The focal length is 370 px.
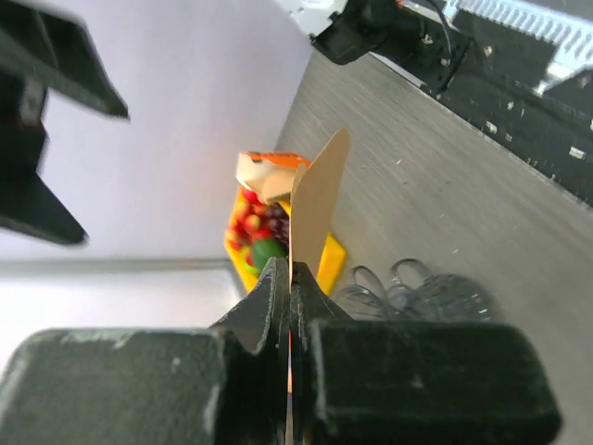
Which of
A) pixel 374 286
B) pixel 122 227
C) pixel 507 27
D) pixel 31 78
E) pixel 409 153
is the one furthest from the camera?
pixel 122 227

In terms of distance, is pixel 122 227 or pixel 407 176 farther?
pixel 122 227

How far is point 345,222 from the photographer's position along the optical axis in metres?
0.636

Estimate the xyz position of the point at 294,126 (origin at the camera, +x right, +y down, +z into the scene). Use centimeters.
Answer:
(-0.7, -21.3, 79.3)

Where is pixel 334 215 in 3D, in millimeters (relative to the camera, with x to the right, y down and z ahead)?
(68, -16, 663)

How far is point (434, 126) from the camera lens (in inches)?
19.03

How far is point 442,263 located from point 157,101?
2.024ft

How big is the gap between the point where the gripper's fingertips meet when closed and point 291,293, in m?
0.043

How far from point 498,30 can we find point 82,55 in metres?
0.424

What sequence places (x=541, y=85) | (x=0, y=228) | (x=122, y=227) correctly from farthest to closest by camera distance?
(x=122, y=227), (x=541, y=85), (x=0, y=228)

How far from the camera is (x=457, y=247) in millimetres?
450

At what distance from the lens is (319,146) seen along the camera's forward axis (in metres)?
0.710

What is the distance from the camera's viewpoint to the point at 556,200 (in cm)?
35.7

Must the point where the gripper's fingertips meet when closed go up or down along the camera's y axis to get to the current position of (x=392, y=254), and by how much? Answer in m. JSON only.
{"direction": "down", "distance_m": 0.026}

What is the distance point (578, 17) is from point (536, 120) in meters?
0.097

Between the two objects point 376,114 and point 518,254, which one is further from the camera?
point 376,114

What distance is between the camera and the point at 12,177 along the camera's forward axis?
0.242 m

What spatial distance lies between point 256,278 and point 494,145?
57.0 centimetres

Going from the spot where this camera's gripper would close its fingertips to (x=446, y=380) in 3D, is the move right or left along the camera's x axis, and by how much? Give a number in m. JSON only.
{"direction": "right", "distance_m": 0.016}

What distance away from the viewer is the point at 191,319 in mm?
952

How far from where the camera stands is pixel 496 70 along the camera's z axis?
410mm

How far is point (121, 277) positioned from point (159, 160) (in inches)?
14.18

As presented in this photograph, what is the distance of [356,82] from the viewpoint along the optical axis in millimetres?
622

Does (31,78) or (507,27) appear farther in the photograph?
(507,27)

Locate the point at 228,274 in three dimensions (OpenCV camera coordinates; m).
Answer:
(-0.212, 0.155, 1.121)

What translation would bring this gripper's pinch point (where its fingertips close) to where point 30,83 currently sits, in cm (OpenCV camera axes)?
(-16.4, -10.6, 7.6)

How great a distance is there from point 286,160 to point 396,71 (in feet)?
0.841
